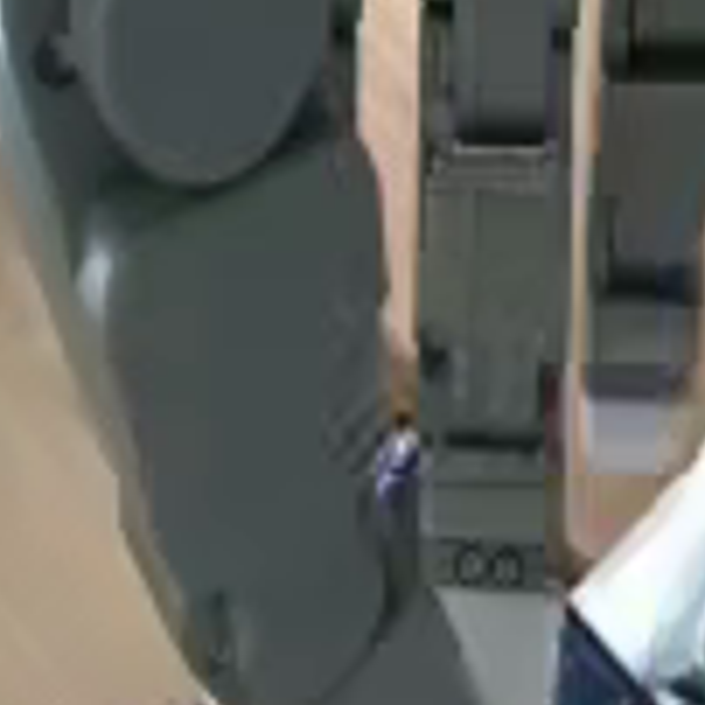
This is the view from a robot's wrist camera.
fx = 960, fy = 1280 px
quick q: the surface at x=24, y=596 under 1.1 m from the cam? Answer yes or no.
no
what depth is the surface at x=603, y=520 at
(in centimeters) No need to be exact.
~247 cm
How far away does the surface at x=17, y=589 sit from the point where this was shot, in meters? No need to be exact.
~2.60 m
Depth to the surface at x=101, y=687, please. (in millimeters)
~2580 mm
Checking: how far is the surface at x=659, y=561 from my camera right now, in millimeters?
~988 mm
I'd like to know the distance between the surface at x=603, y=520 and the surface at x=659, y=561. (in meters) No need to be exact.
~1.53 m
